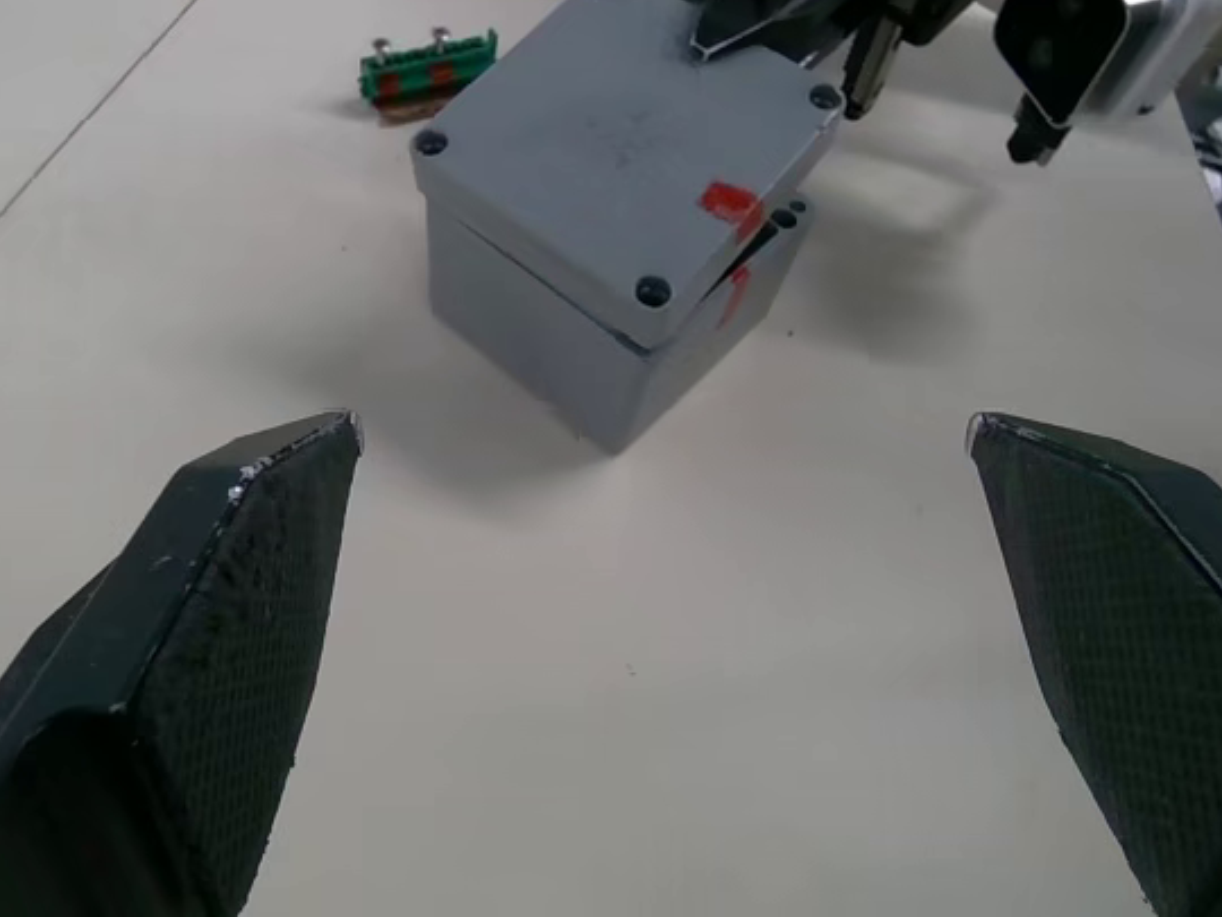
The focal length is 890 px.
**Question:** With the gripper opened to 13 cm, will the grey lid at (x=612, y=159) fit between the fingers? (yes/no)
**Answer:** Yes.

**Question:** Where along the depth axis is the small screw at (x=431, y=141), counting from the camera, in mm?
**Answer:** Roughly 204 mm from the viewpoint.

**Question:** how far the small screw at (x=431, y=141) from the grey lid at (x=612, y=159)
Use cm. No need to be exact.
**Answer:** I get 4 cm.

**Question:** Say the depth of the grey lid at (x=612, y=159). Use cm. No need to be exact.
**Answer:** 20 cm.

